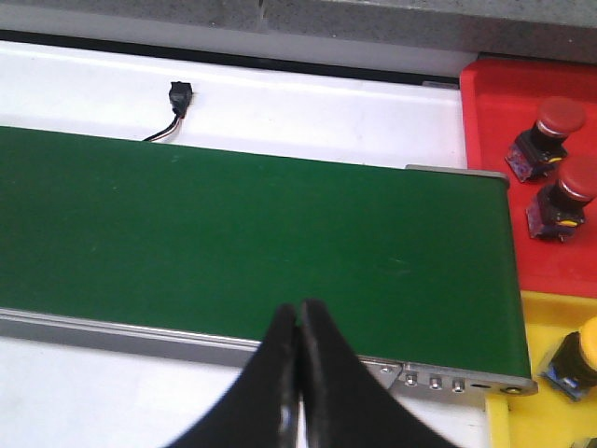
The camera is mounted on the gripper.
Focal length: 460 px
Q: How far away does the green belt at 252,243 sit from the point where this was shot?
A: About 32.2 cm
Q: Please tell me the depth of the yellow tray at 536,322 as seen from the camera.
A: About 35.7 cm
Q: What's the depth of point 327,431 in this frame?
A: About 6.4 cm
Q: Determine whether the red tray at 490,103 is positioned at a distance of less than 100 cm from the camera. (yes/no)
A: Yes
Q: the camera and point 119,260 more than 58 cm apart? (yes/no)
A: No
